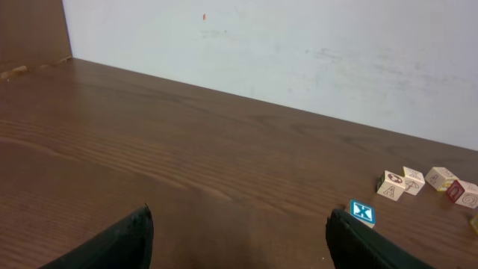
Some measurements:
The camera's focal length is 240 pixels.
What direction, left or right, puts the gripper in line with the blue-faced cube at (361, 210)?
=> right
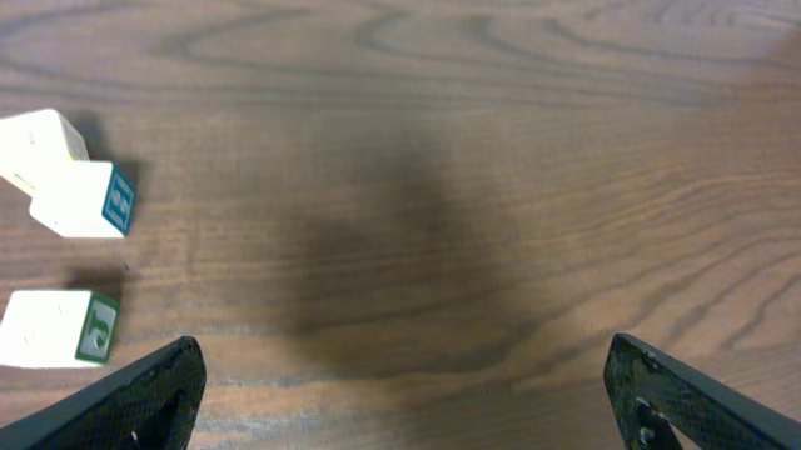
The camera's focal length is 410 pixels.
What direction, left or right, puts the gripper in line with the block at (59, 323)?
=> left
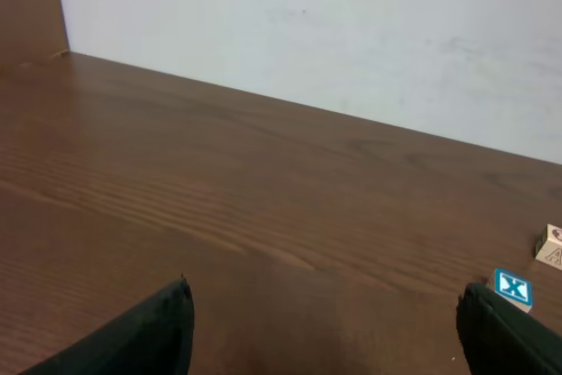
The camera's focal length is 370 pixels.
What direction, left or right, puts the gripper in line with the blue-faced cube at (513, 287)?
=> right
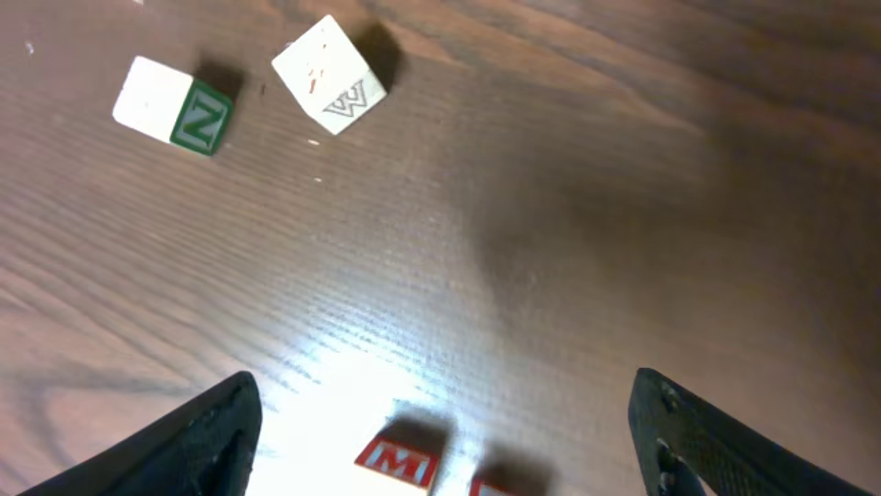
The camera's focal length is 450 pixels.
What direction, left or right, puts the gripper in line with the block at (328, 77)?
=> left
